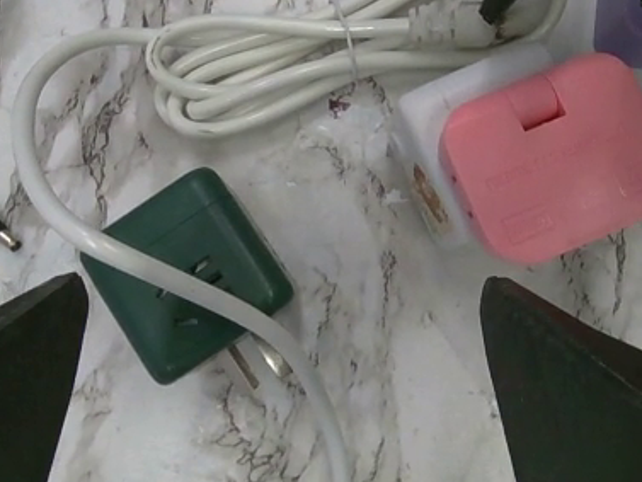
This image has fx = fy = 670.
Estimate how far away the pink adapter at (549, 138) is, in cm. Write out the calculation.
Real span ≈ 5.5 cm
Edges: (524, 79), (593, 241)
Span in the image = sqrt((593 - 524)^2 + (241 - 79)^2) = 176 px
Depth = focal length * real span / span in the image = 670 * 5.5 / 176 = 20.9 cm
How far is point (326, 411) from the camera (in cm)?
25.0
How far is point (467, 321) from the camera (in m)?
0.276
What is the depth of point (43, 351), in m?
0.126
